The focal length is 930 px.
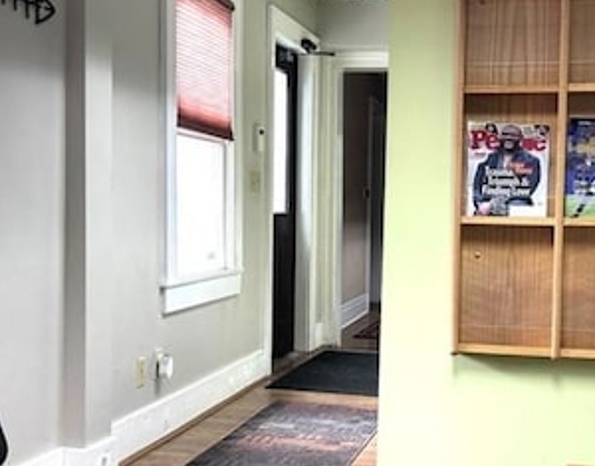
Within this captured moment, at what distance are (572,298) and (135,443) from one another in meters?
2.14

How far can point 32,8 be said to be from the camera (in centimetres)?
305

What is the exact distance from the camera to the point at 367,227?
888 centimetres

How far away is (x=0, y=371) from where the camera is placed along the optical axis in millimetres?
2936

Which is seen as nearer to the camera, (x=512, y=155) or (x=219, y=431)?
(x=512, y=155)

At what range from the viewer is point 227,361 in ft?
16.1

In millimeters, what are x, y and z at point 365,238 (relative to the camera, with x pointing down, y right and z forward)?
(58, 651, 8787)

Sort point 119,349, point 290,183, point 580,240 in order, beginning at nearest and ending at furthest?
point 580,240
point 119,349
point 290,183

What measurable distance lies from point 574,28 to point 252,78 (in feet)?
10.2

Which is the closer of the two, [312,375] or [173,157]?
[173,157]

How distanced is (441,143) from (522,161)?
210 millimetres

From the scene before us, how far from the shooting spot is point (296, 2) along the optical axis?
234 inches

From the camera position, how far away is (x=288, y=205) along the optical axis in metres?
6.28

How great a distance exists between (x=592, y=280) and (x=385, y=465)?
0.72 m

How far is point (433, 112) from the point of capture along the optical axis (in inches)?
93.3

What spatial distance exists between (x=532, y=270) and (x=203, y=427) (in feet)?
7.99

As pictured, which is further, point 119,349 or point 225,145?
point 225,145

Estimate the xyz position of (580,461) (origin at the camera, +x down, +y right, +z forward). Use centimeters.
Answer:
(58, 72, 233)

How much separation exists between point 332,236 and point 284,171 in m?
0.62

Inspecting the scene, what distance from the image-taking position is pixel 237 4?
486 cm

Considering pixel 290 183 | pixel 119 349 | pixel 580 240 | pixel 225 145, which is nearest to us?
pixel 580 240

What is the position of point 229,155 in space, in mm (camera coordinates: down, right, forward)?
(-404, -356, 4893)

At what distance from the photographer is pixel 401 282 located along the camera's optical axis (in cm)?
241
